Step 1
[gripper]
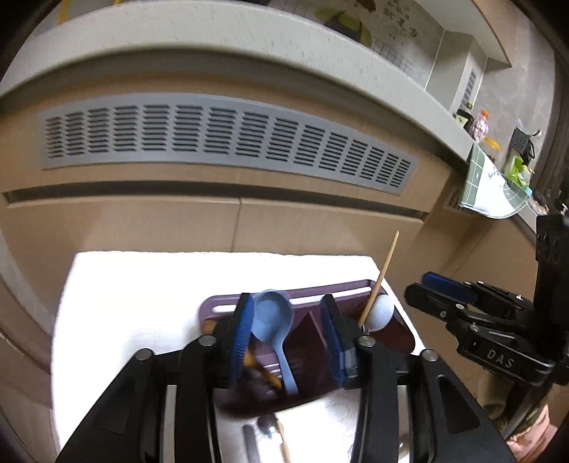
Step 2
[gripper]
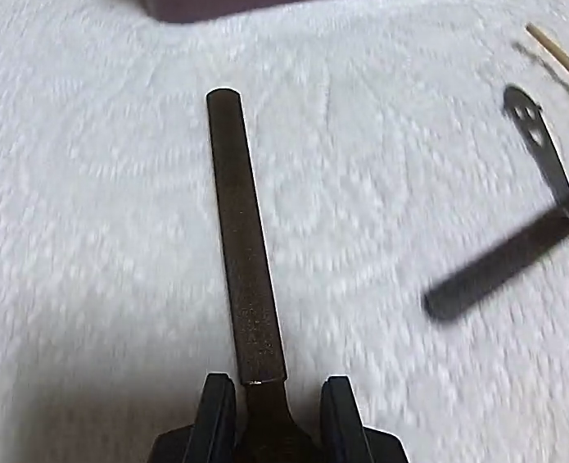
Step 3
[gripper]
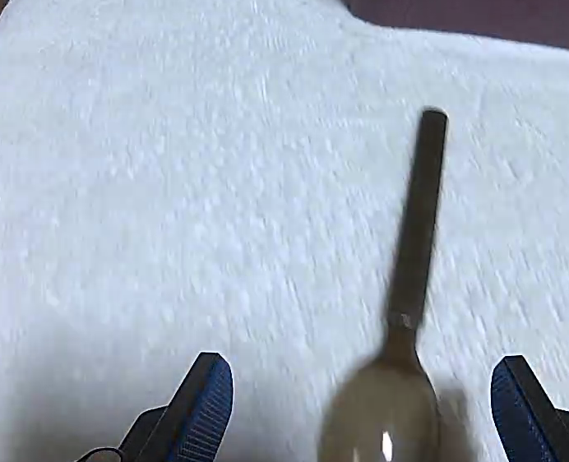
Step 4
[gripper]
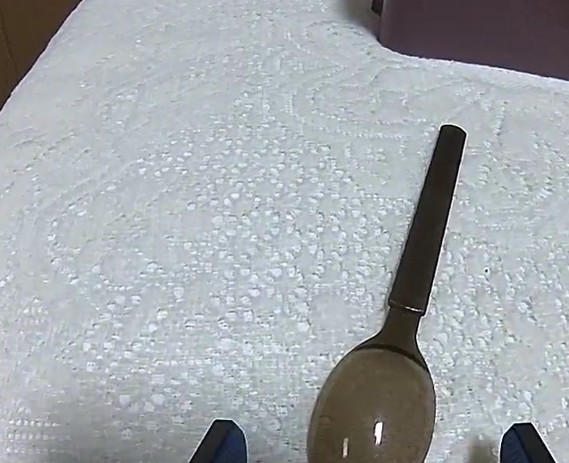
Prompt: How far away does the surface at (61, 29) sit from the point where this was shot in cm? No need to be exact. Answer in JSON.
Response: {"estimate_cm": 30}

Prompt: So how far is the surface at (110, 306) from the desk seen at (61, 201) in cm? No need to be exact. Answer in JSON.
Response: {"estimate_cm": 6}

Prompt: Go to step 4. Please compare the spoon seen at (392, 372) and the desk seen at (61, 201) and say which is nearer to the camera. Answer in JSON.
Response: {"estimate": "spoon"}

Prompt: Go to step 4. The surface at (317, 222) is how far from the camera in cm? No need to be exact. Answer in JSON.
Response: {"estimate_cm": 18}

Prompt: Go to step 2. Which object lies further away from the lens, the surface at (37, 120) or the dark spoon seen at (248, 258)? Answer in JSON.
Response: {"estimate": "surface at (37, 120)"}

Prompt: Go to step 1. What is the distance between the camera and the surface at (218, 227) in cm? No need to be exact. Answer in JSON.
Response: {"estimate_cm": 31}

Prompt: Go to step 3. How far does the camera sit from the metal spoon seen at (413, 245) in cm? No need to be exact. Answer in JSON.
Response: {"estimate_cm": 17}

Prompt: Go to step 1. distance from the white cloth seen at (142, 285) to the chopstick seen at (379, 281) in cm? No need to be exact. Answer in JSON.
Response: {"estimate_cm": 29}

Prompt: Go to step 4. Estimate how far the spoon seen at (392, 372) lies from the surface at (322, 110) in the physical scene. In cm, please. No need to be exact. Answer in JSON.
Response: {"estimate_cm": 13}

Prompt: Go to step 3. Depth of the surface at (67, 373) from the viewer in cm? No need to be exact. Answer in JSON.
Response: {"estimate_cm": 14}

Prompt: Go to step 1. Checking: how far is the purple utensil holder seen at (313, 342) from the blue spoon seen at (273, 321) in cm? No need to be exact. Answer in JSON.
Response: {"estimate_cm": 6}

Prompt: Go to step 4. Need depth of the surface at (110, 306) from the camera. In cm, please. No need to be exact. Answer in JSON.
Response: {"estimate_cm": 16}

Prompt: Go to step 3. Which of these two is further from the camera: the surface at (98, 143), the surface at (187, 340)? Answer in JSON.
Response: {"estimate": "surface at (98, 143)"}

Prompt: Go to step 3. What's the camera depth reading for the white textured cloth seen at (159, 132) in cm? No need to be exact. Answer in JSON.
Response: {"estimate_cm": 20}

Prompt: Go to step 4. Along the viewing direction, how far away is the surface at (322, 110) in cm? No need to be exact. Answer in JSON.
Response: {"estimate_cm": 23}

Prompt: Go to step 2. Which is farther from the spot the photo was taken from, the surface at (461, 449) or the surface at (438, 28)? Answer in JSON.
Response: {"estimate": "surface at (438, 28)"}

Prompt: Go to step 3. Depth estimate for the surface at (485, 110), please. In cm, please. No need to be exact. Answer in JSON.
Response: {"estimate_cm": 22}

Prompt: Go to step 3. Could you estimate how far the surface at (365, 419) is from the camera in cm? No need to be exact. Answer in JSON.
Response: {"estimate_cm": 14}

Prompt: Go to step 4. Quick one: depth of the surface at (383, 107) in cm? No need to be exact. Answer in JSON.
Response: {"estimate_cm": 23}

